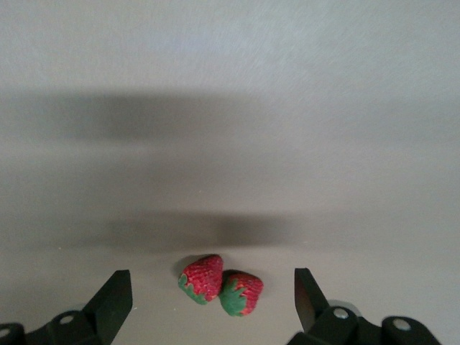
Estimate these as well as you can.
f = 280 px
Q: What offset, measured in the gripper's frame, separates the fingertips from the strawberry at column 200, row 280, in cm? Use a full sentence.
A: Along the gripper's own axes, the strawberry at column 200, row 280 is offset from the fingertips by 1.3 centimetres to the left, 2.6 centimetres down and 4.3 centimetres forward.
